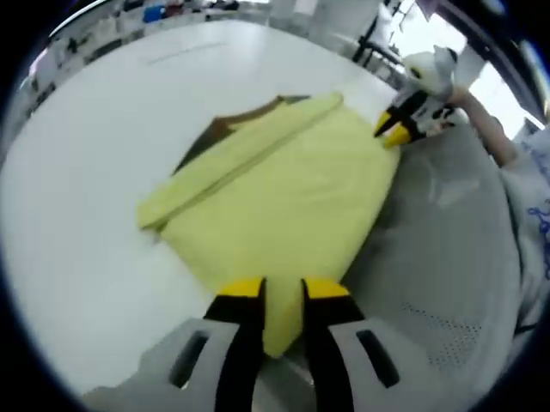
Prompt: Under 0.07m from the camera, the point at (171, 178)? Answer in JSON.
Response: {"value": false}

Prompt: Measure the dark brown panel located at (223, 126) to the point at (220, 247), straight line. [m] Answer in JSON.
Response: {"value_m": 0.144}

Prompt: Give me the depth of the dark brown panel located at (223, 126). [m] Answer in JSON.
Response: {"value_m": 0.201}

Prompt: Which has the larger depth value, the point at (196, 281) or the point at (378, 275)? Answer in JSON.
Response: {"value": "point at (378, 275)"}

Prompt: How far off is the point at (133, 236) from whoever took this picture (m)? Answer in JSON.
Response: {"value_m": 0.123}

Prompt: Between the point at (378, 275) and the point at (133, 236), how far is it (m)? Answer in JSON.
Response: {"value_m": 0.249}

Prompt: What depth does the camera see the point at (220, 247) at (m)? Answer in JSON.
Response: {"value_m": 0.139}

